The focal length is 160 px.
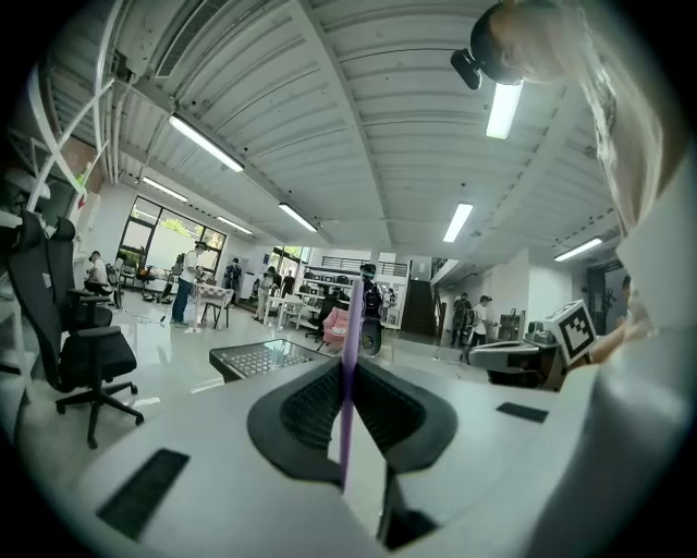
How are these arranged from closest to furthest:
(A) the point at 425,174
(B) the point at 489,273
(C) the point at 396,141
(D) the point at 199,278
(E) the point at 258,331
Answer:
(C) the point at 396,141
(A) the point at 425,174
(D) the point at 199,278
(E) the point at 258,331
(B) the point at 489,273

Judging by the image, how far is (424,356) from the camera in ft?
11.974

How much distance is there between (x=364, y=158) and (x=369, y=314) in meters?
1.945

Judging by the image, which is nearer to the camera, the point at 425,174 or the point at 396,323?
the point at 425,174

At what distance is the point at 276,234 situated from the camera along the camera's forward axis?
5017 millimetres

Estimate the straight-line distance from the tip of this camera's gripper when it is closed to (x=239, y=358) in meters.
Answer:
0.972

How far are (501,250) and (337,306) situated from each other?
4.499m

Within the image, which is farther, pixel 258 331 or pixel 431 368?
pixel 258 331

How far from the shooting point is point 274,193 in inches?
111.86

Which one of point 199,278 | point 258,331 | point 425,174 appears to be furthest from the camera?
point 258,331

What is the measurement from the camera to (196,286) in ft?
7.169

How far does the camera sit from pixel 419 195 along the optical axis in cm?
241.2

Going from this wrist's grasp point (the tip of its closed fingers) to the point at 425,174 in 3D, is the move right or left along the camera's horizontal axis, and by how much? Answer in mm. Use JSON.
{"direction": "right", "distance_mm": 1060}

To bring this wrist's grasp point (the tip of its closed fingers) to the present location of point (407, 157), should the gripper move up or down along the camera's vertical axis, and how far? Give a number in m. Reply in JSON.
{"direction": "up", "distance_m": 1.597}

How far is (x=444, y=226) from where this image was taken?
10.099 ft

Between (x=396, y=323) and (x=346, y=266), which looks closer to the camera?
(x=396, y=323)

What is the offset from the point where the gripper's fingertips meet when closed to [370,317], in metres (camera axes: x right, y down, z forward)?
(0.274, 0.456, 1.981)

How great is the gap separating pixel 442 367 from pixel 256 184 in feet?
16.718

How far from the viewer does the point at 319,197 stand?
3036mm

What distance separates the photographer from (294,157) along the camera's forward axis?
2044 mm

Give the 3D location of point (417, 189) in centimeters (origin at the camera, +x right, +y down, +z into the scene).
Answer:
(107.6, -140.8, 228.6)

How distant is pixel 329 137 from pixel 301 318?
4.438 metres

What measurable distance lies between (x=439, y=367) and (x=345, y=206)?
12.811 ft

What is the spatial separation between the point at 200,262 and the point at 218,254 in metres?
0.666

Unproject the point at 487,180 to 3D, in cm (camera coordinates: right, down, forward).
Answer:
(190.0, -135.3, 165.9)

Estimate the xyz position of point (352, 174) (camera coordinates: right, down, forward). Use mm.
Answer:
(50, -1601, 2288)

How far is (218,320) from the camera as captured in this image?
8.736ft
